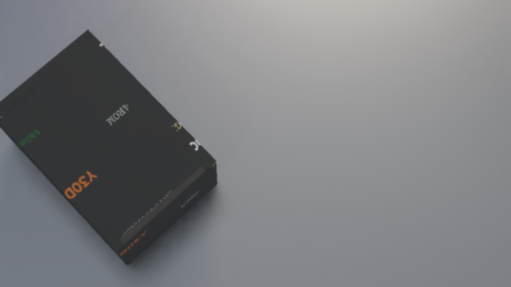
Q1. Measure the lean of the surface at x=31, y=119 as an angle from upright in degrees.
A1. 90

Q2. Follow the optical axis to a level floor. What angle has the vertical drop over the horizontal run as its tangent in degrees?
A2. 74

